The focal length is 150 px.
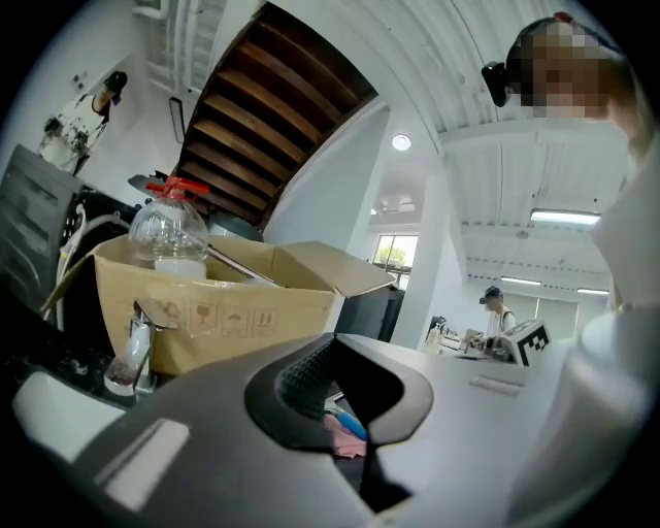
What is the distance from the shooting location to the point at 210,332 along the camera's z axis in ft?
0.78

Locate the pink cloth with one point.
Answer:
[347,441]

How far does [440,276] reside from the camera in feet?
3.83

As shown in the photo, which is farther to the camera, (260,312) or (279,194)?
(279,194)

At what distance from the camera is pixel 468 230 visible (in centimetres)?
223.7

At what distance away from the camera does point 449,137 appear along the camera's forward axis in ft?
3.33

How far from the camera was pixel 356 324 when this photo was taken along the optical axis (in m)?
0.93

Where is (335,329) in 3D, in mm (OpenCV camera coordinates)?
(26, 422, 918)

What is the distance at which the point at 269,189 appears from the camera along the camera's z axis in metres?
1.64

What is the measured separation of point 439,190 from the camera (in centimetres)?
130.4

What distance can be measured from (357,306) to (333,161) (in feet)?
4.06

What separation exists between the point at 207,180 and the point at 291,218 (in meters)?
1.10

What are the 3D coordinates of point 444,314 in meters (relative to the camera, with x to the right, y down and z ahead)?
(3.677, 1.701, 4.248)

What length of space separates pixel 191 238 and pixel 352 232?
2.150 ft

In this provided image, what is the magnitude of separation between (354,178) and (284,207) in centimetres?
113.1

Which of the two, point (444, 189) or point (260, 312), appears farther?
point (444, 189)

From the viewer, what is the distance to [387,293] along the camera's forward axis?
1.18m

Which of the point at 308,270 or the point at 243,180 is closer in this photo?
the point at 308,270
